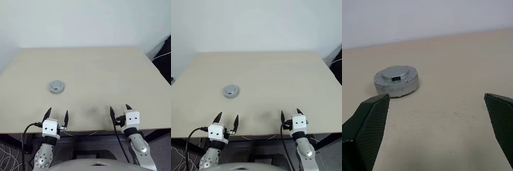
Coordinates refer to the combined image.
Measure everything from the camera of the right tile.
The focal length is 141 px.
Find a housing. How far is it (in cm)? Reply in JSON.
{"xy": [397, 86], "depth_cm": 23.6}
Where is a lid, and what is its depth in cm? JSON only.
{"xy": [395, 72], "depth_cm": 25.4}
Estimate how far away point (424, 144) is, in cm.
16.0
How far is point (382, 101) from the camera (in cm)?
8.7
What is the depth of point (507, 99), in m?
0.080
